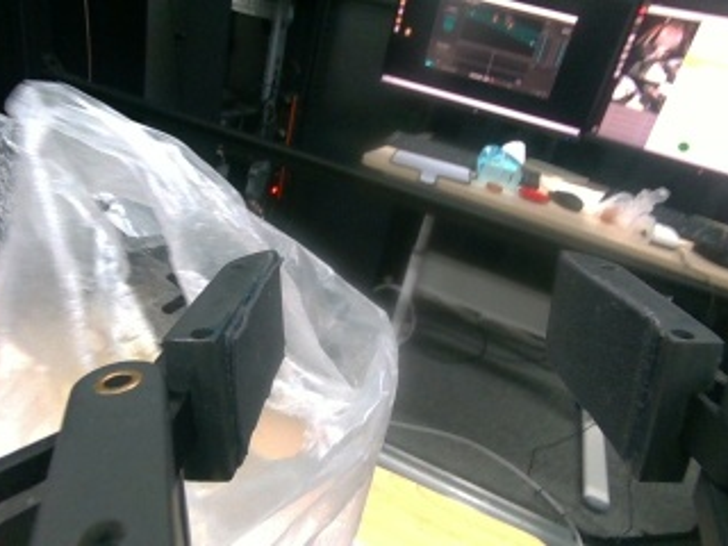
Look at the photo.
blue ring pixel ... Not in the image
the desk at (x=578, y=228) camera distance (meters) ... 1.1
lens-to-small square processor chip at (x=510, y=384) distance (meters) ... No small square processor chip in view
